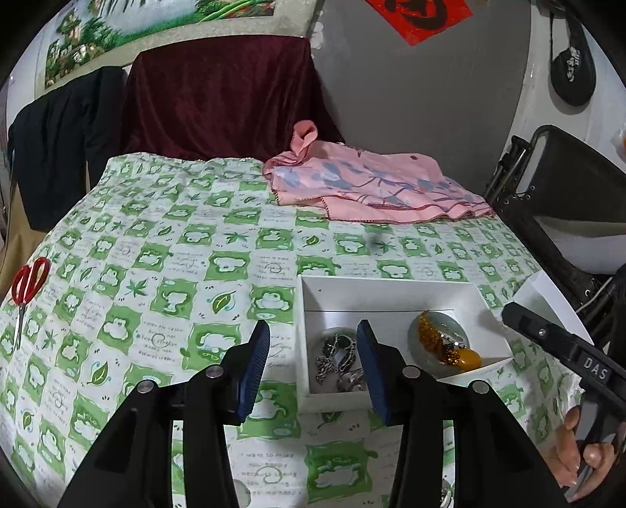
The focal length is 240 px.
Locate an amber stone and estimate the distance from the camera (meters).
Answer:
[468,358], 0.170 meters

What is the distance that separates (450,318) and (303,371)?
169 mm

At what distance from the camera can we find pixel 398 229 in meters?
0.343

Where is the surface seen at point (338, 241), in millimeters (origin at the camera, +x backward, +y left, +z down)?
(-296, -29, -31)

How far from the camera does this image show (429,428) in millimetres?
49

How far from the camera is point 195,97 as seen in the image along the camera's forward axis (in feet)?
1.182

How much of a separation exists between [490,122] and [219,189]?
2.916 feet

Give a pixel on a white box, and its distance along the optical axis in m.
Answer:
[391,284], 0.197 m

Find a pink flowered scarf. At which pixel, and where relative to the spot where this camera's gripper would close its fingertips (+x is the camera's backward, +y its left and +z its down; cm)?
(372,184), offset (-28.2, -10.6, -18.4)

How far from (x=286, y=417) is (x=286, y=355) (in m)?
0.050

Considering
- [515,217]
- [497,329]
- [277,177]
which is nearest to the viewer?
[497,329]

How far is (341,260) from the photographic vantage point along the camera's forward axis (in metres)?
0.273

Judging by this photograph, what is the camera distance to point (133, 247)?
0.754 feet

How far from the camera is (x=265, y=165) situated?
0.395 m

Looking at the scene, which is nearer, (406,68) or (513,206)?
(406,68)

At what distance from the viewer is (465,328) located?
215mm

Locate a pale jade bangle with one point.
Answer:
(450, 330)

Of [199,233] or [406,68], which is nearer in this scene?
[199,233]

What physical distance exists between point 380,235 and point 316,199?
10.3cm

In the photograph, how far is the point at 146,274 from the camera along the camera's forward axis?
206 mm

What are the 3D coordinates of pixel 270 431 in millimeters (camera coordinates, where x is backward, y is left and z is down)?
(-131, 29, 111)
